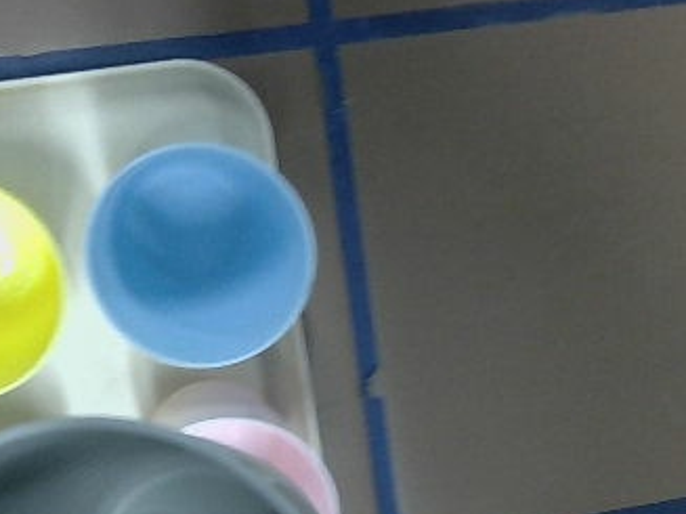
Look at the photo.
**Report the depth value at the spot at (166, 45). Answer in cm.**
From the viewpoint of this photo, the spot at (166, 45) is 37.1 centimetres away.

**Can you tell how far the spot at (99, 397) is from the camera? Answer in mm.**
From the viewpoint of this photo, the spot at (99, 397) is 386 millimetres away.

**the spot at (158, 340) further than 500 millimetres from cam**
no

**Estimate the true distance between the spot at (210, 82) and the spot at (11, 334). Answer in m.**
The actual distance between the spot at (210, 82) and the spot at (11, 334) is close to 0.122 metres.

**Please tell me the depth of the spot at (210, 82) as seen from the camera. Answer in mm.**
Relative to the camera, the spot at (210, 82) sits at a depth of 373 millimetres.

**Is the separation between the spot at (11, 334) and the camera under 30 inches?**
yes

